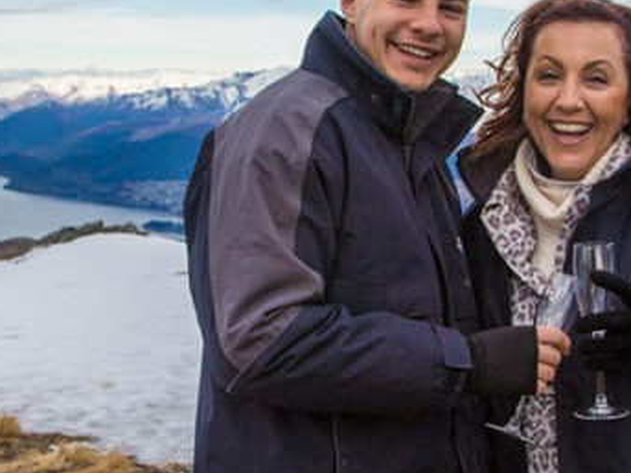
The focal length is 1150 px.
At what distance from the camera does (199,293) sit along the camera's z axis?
236 centimetres

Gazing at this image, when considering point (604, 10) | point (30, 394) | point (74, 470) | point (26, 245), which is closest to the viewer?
point (604, 10)

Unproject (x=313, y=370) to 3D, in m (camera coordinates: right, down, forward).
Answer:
(0.00, 0.25, 2.15)

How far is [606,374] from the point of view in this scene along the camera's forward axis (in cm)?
246

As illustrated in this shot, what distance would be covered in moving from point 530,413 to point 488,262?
36cm

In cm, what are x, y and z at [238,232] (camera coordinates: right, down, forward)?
(-15, -1, 220)

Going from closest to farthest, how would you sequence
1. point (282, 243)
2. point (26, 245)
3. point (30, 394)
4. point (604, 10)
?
point (282, 243) < point (604, 10) < point (30, 394) < point (26, 245)

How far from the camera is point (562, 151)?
2.62 metres

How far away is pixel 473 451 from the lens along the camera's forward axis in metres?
2.47

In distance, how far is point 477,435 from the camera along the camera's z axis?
2.52 meters

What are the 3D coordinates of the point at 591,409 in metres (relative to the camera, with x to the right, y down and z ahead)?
(0.58, 0.36, 2.40)

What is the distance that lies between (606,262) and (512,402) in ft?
1.39

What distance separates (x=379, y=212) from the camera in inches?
90.9

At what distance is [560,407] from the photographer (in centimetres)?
254

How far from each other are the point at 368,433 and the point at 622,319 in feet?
1.83

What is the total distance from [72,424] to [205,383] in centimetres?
667

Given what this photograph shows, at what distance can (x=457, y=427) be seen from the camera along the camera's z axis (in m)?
2.42

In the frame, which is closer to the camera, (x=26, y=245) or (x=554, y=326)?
(x=554, y=326)

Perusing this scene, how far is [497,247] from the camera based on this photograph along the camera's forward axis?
260 cm

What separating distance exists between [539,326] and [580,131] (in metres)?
0.51

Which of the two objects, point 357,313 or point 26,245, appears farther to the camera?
point 26,245

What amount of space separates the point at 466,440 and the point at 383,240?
48 cm
